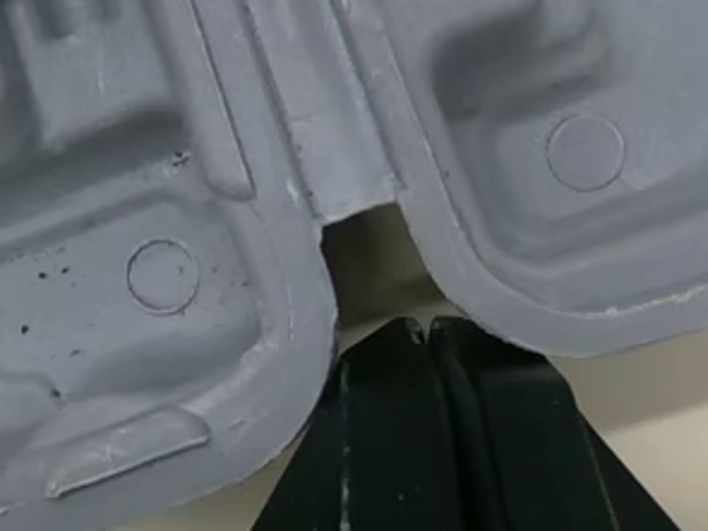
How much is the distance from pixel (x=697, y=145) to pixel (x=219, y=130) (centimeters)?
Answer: 4.5 centimeters
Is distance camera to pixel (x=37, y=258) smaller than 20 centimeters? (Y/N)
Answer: Y
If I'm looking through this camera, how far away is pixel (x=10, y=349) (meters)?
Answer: 0.098 meters
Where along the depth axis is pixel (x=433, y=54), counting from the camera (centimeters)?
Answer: 8.6 centimeters
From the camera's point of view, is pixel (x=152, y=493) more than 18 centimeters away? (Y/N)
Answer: N
